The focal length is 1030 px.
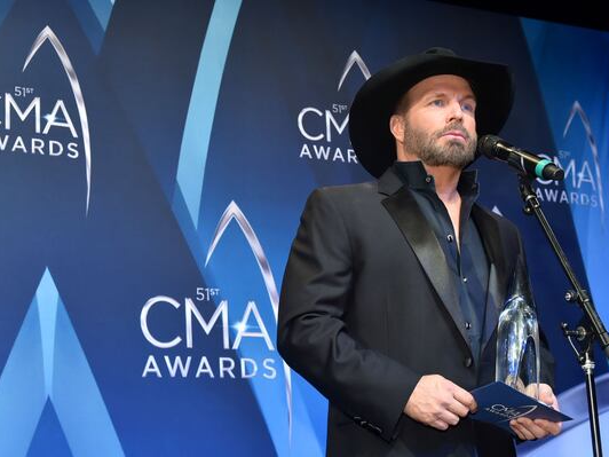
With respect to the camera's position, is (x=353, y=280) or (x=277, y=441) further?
(x=277, y=441)

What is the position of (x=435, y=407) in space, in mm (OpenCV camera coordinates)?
(317, 432, 2479)

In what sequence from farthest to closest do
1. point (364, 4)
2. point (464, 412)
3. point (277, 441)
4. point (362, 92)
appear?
point (364, 4)
point (277, 441)
point (362, 92)
point (464, 412)

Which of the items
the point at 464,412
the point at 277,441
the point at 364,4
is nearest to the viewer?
the point at 464,412

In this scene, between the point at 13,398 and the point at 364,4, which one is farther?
the point at 364,4

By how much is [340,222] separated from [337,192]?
134mm

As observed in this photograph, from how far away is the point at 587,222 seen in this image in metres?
4.76

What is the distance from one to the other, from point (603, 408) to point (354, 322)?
2.13 metres

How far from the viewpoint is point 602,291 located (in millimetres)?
4706

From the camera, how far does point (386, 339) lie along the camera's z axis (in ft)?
9.12

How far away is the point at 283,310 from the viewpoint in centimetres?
278

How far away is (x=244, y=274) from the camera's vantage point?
156 inches

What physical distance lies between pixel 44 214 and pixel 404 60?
4.80 feet

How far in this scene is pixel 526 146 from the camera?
4721 millimetres

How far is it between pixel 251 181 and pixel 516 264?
4.70 feet

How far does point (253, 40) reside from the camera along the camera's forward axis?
4269mm

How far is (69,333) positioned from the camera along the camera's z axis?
3609 mm

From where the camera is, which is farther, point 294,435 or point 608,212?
point 608,212

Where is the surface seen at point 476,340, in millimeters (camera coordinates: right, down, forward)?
(467, 304, 2778)

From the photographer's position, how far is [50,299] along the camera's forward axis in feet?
11.8

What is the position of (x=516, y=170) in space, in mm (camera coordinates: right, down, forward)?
(559, -154, 2702)

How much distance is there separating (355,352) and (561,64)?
9.17 feet

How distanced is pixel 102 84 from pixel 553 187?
6.93 feet
